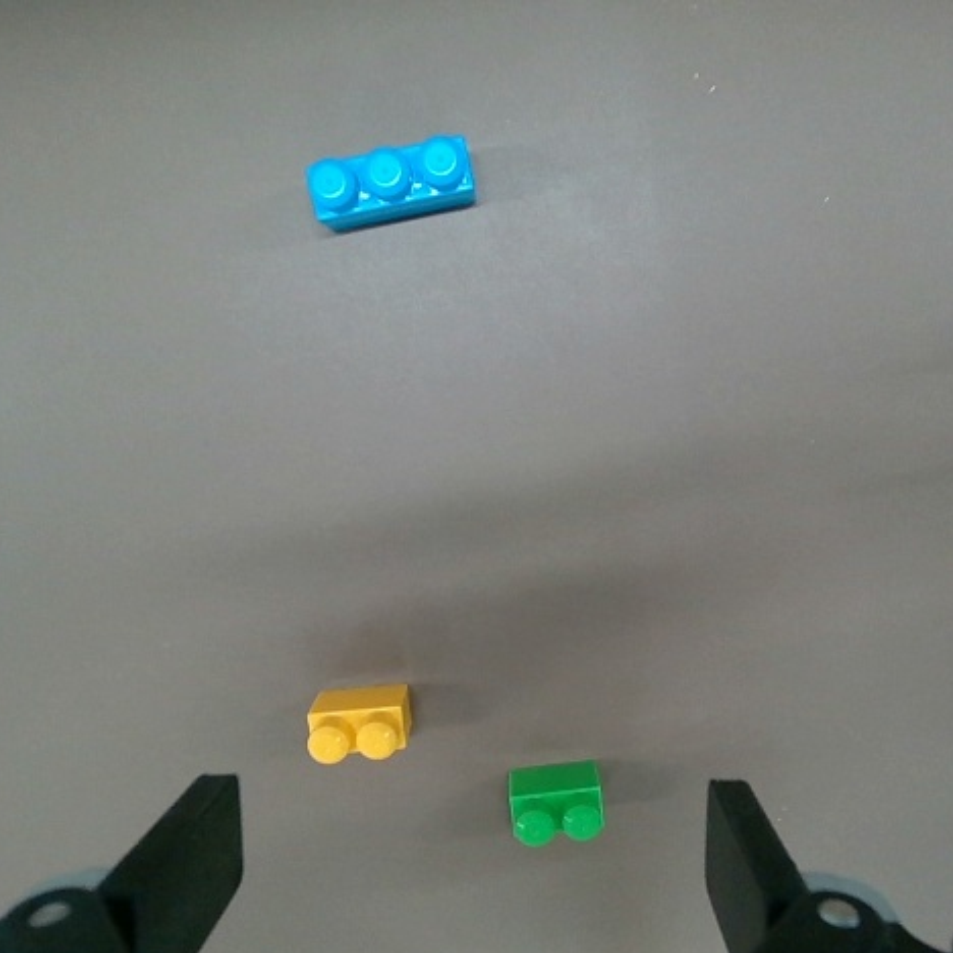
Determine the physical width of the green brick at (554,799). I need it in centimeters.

It's about 4.3 centimeters across.

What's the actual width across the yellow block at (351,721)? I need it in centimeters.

That'd be about 6.5 centimeters.

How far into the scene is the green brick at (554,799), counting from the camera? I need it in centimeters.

It's about 54.0 centimeters away.

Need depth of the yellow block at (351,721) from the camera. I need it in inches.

Somewhere near 20.4 inches.

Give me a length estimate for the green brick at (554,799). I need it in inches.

Roughly 2.5 inches at its longest.

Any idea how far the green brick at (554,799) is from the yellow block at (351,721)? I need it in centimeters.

Looks like 14.9 centimeters.

